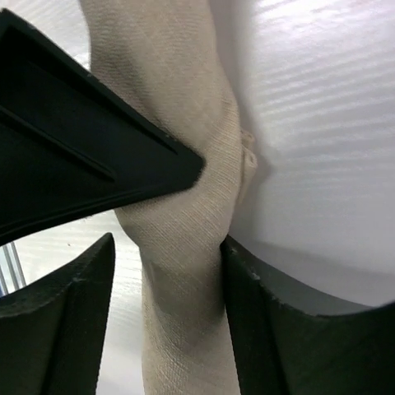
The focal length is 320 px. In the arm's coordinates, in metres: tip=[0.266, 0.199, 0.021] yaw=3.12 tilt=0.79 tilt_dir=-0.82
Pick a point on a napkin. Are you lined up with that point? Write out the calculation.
Napkin: at (164, 75)
Going straight down, the gripper lands at: (166, 243)
Error right in the image ≈ 0.003 m
Error up in the image ≈ 0.072 m
Image right, in the arm's axes = (cos(yaw), sin(yaw)) = (cos(3.12), sin(3.12)) = (-1.000, 0.022)
Image up, in the arm's axes = (-sin(yaw), cos(yaw)) = (-0.022, -1.000)
Move = error right × image right + error up × image up = 0.003 × (-1.000, 0.022) + 0.072 × (-0.022, -1.000) = (-0.005, -0.072) m
Target = tip + move = (0.266, 0.199) + (-0.005, -0.072) = (0.261, 0.127) m
Length of the move = √((-0.005)² + (-0.072)²) = 0.072 m
Lined up (within 0.02 m)? 0.072 ≥ 0.02, so no
